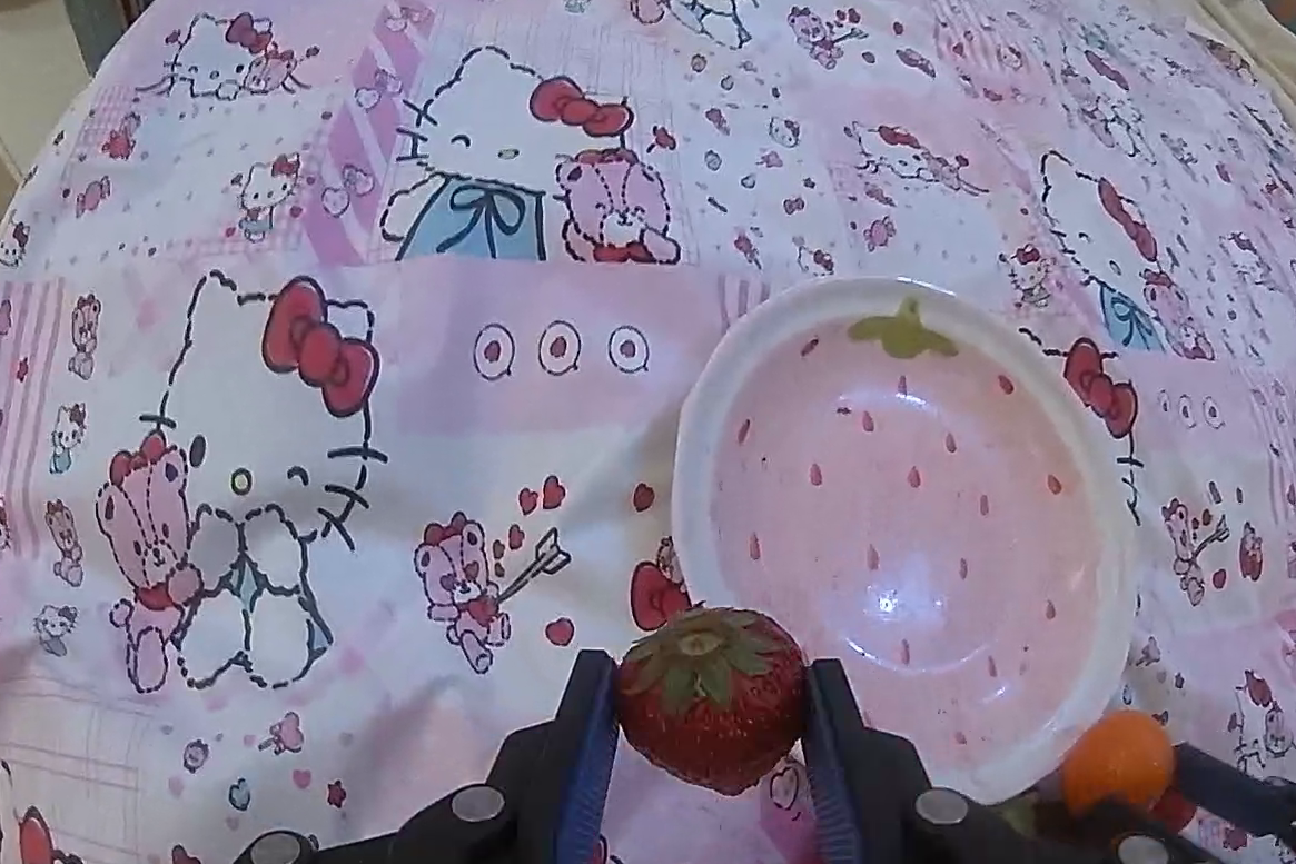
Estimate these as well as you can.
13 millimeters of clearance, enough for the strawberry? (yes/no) No
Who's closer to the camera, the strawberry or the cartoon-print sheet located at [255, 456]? Closer: the strawberry
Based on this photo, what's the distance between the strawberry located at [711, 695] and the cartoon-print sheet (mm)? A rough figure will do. The distance is about 159 millimeters.
